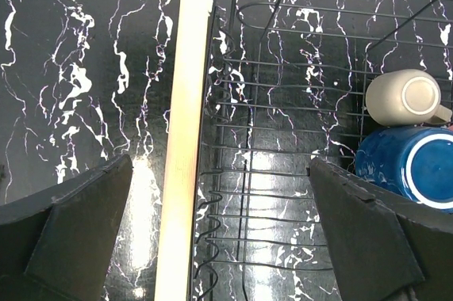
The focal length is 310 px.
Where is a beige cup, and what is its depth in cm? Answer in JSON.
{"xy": [405, 96], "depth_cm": 32.0}
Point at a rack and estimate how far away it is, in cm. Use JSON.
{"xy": [292, 63], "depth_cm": 39.6}
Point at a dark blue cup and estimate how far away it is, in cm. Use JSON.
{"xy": [426, 165], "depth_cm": 28.8}
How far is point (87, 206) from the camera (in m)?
0.101
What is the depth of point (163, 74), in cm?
38.7
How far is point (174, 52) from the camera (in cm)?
39.0
